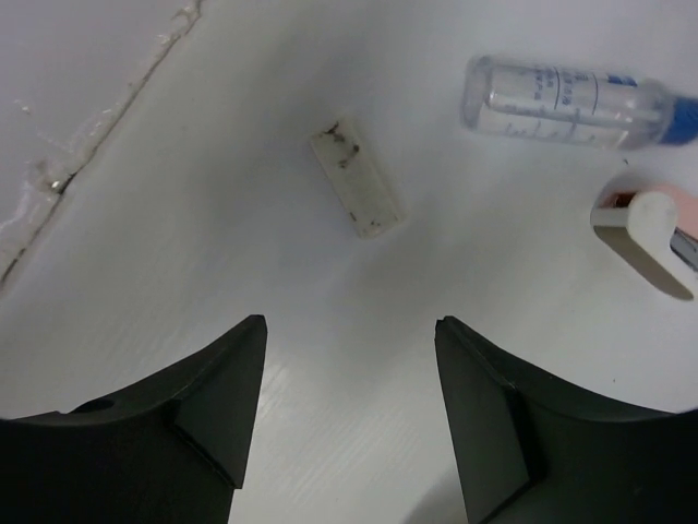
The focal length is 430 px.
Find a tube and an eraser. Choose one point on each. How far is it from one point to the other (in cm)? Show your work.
Tube: pixel (562, 104), depth ≈ 18.2 cm
Eraser: pixel (358, 180), depth ≈ 19.8 cm
Gap across the image ≈ 9.2 cm
Depth gap = 19.8 - 18.2 = 1.6 cm
Total distance = √(gap across the image² + depth gap²) = √(9.2² + 1.6²) = 9.3 cm
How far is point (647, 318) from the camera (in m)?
0.229
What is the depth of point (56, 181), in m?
0.187
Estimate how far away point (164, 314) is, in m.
0.204
